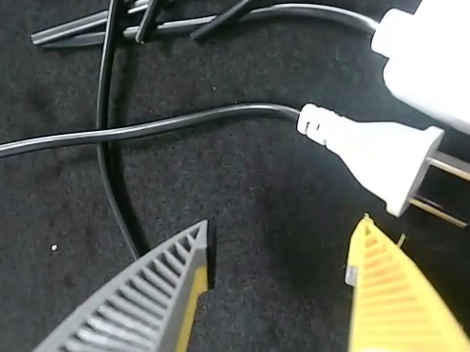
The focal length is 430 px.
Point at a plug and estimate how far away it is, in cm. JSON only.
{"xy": [389, 156], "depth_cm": 11.2}
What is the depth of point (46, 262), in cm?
17.0
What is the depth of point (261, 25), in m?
0.142
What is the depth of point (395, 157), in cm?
11.1
